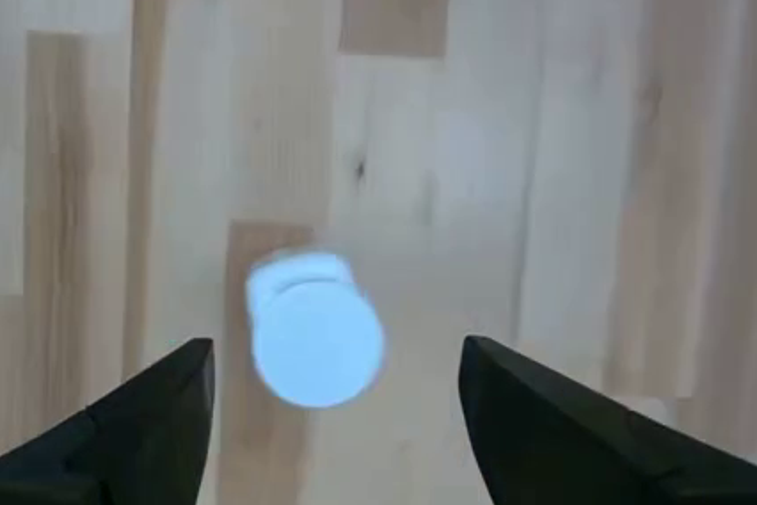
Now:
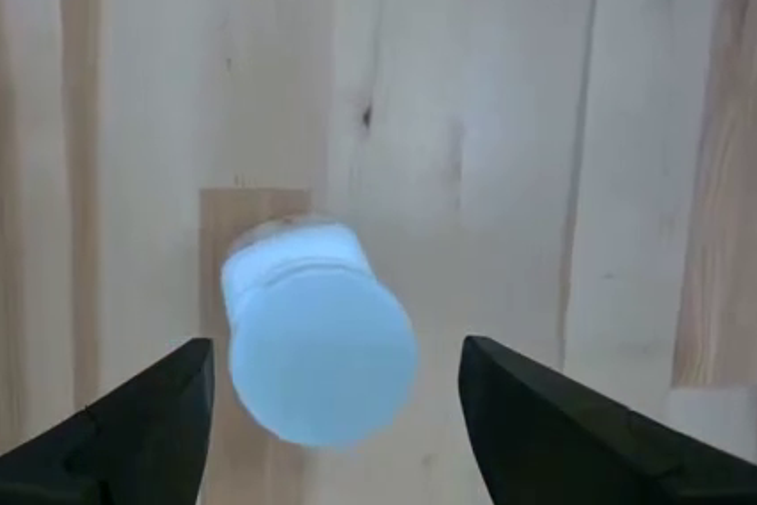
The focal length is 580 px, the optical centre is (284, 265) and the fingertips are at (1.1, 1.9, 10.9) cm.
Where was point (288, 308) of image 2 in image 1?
[297, 307]
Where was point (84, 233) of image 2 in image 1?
[137, 251]
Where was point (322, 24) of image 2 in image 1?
[328, 98]
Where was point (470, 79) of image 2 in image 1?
[442, 141]
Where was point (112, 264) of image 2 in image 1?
[158, 275]
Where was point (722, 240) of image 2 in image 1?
[644, 271]
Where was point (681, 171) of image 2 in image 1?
[610, 216]
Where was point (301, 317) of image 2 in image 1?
[305, 313]
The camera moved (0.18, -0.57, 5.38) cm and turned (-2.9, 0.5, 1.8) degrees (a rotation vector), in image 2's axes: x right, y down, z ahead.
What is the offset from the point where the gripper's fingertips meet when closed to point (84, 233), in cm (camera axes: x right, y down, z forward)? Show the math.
In image 1: (137, 251)
Lens distortion: small
With the camera's turn undone = (137, 251) rotated by (2.9, -0.5, -1.8) degrees = (130, 226)
Parallax in x = 130 - 84 = 46 px
Pixels from centre = 130 - 284 = -154 px
Depth = (focal length * move right - pixels from centre * move ahead) / parallax = (580 * 0.18 - (-154) * 5.38) / 46 = (104.4 - (-828.52)) / 46 = 932.92 / 46 = 20.3 cm
Right of the camera = (x - centre x) * depth / focal length = (84 - 284) * 20.3 / 580 = -7.0 cm
Down from the camera = (y - centre y) * depth / focal length = (233 - 265) * 20.3 / 580 = -1.1 cm
Offset = (right, down, depth) - fingertips = (-7.0, -1.1, 20.3) - (1.1, 1.9, 10.9) = (-8.1, -3.0, 9.4) cm
Between the fingers? no
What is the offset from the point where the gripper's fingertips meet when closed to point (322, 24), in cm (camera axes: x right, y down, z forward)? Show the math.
In image 1: (328, 98)
Lens distortion: small
With the camera's turn undone = (328, 98) rotated by (2.9, -0.5, -1.8) degrees = (318, 65)
Parallax in y = 65 - 24 = 41 px
Pixels from centre = 65 - 265 = -200 px
Depth = (focal length * move down - pixels from centre * move ahead) / parallax = (580 * (-0.57) - (-200) * 5.38) / 41 = (-330.6 - (-1076)) / 41 = 745.4 / 41 = 18.2 cm
Right of the camera = (x - centre x) * depth / focal length = (322 - 284) * 18.2 / 580 = 1.2 cm
Down from the camera = (y - centre y) * depth / focal length = (24 - 265) * 18.2 / 580 = -7.6 cm
Offset = (right, down, depth) - fingertips = (1.2, -7.6, 18.2) - (1.1, 1.9, 10.9) = (0.1, -9.5, 7.3) cm
Between the fingers? no
